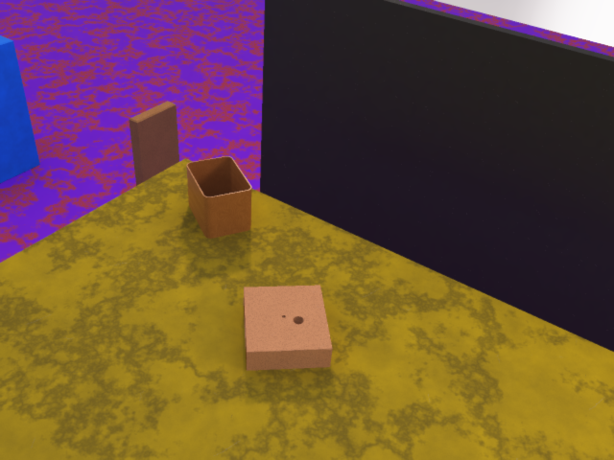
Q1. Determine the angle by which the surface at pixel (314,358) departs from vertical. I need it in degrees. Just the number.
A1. 0

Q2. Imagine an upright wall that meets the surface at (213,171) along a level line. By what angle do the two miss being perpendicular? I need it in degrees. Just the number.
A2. 90

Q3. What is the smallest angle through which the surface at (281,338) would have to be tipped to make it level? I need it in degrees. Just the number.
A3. 0

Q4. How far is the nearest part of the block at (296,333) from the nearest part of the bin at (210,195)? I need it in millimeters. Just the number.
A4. 163

